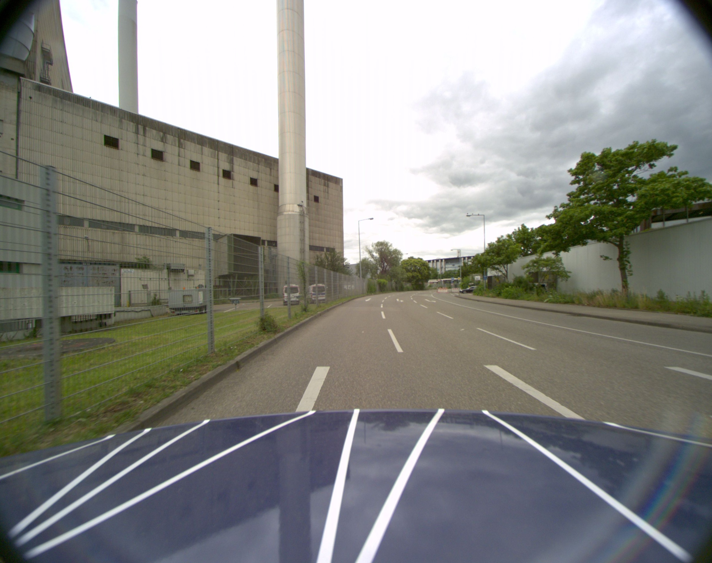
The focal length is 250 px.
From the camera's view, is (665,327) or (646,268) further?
(646,268)

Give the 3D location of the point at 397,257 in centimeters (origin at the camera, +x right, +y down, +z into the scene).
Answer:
(1144, -749, 7101)

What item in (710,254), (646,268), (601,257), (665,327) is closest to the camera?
(665,327)

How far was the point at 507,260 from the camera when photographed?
27589mm

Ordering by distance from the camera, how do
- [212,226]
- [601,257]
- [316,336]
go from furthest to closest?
[212,226], [601,257], [316,336]

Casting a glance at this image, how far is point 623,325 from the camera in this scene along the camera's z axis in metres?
10.2

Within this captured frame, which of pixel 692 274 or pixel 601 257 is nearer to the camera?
pixel 692 274

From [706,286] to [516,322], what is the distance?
10421 mm

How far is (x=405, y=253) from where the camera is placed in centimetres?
7616

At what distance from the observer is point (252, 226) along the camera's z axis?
49.0 m

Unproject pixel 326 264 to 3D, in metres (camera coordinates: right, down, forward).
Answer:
(-6.18, -3.91, 49.94)

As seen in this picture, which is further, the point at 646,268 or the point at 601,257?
the point at 601,257

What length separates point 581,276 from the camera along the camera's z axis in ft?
67.3

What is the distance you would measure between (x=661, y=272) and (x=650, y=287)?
1.08 meters

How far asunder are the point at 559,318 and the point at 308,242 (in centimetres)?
4209

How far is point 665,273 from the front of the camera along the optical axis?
46.6 feet

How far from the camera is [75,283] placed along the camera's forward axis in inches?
1280

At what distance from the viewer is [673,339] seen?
7.46 metres

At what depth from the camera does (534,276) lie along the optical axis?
24.3 m

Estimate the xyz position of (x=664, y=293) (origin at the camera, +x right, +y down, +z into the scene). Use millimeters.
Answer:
(17505, 531, 14243)

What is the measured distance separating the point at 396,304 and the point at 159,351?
56.9 ft

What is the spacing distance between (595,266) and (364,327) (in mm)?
20234

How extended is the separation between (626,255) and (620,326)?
8111mm
